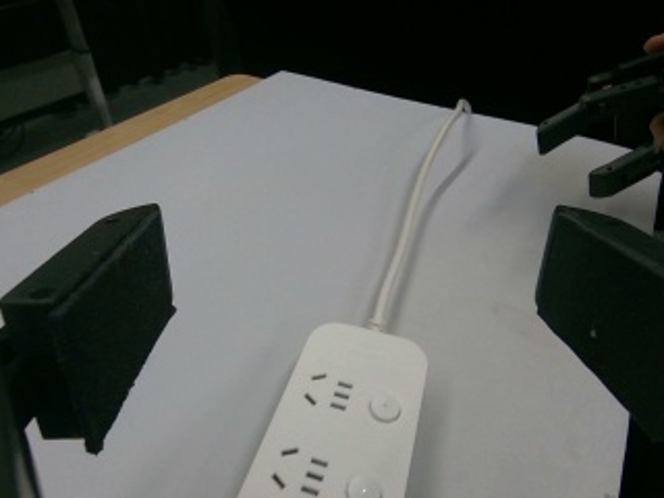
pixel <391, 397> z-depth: 9in
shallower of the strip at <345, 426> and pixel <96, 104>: the strip at <345, 426>
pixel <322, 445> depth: 8in
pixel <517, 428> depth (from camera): 10in
